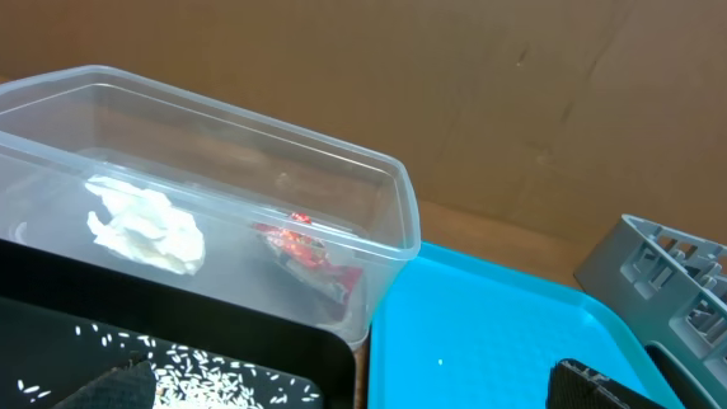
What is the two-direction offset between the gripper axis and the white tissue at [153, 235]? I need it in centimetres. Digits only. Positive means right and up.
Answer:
-13.4, -5.3
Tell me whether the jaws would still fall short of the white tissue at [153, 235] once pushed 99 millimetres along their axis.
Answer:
Yes
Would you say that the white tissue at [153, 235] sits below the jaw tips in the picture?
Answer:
No
